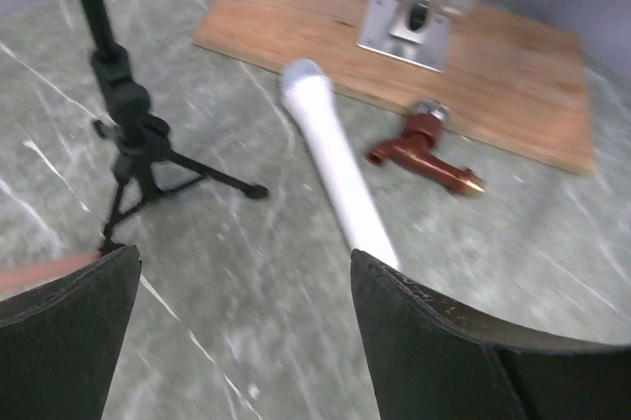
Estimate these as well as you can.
the brown wooden board at pixel x=512, y=87 from gripper fingertips: 17 inches
the metal bracket at pixel x=406, y=24 horizontal side vs hand: right
fingertip distance (the white microphone at pixel x=308, y=98): 9 inches
